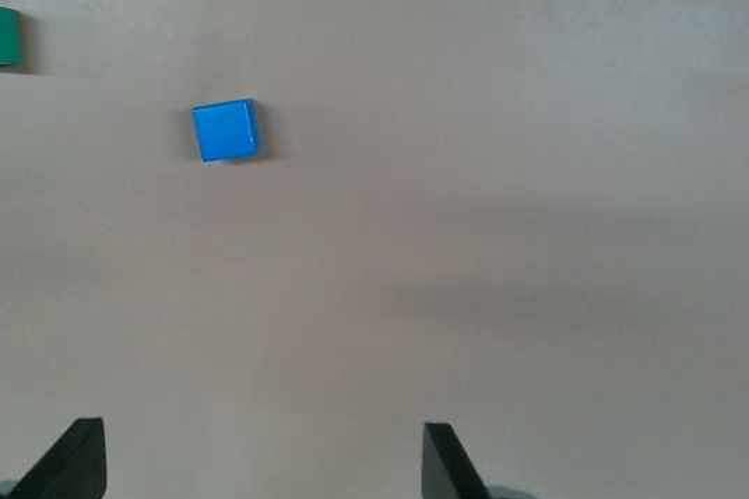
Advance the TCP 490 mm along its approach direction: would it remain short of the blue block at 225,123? No
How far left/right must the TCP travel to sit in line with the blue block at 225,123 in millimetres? 57 to the left
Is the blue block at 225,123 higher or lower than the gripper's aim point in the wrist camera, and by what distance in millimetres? 123 up
